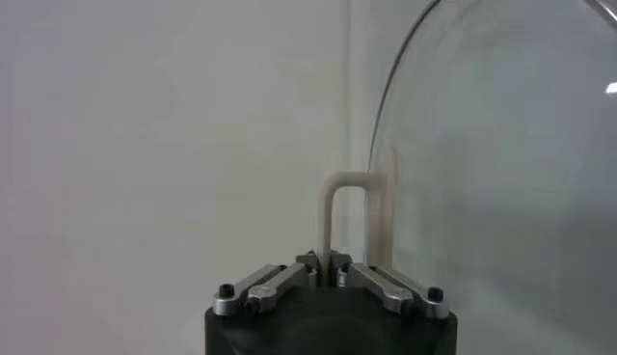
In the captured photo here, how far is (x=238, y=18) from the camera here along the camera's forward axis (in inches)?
21.34

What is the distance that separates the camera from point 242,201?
554mm

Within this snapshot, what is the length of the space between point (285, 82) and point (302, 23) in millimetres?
107

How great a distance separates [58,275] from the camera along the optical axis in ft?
1.766

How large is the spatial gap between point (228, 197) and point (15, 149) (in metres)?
0.360

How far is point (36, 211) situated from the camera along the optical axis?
0.532 meters

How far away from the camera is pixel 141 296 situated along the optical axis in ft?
1.800

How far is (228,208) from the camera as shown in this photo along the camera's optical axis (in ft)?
1.814

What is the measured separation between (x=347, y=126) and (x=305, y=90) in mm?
98

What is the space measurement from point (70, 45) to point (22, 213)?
0.293 metres

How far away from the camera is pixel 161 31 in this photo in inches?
20.99

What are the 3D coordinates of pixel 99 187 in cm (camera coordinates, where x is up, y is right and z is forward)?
(-1.5, -35.9, 53.7)

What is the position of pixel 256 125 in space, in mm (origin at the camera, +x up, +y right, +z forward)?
(92, -92, 552)

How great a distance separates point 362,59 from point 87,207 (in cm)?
52.9

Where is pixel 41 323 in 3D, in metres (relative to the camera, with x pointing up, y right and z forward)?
(-0.248, -0.460, 0.540)

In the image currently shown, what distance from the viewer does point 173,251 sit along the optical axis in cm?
54.9

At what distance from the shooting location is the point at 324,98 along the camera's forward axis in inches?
21.96

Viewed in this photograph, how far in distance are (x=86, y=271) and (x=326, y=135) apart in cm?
47.7
